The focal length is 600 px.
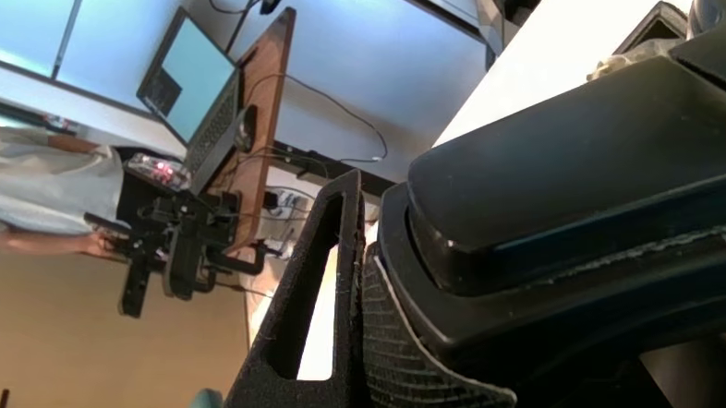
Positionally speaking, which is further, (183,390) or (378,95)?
(183,390)

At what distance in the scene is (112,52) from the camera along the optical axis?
1.584 m

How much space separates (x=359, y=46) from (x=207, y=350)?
1.719 m

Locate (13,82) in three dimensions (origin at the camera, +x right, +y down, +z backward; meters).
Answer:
(-0.938, -0.326, -1.634)

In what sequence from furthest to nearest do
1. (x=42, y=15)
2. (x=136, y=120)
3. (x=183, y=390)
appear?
(x=183, y=390)
(x=136, y=120)
(x=42, y=15)

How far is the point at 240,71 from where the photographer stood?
4.655 feet

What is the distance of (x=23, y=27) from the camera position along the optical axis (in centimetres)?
151.7

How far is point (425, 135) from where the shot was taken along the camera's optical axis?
6.961 ft

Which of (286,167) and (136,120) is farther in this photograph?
(136,120)

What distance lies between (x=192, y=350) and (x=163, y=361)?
16.0 centimetres

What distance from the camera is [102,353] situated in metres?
2.546

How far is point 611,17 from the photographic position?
0.443m

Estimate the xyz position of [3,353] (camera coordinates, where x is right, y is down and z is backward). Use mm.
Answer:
(-1385, 577, -2303)

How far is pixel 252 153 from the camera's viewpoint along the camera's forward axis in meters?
1.217

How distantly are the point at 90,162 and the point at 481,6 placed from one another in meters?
1.204

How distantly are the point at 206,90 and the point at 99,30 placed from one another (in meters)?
0.323

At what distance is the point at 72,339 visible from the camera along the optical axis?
8.240 feet

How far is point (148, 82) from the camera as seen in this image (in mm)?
1592

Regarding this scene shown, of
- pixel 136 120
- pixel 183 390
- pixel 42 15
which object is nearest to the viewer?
pixel 42 15

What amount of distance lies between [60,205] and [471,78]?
1315 millimetres

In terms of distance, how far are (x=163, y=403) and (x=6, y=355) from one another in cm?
63.6

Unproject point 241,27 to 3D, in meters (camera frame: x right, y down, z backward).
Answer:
(-0.298, -0.437, -1.509)

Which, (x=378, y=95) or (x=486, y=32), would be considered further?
(x=378, y=95)
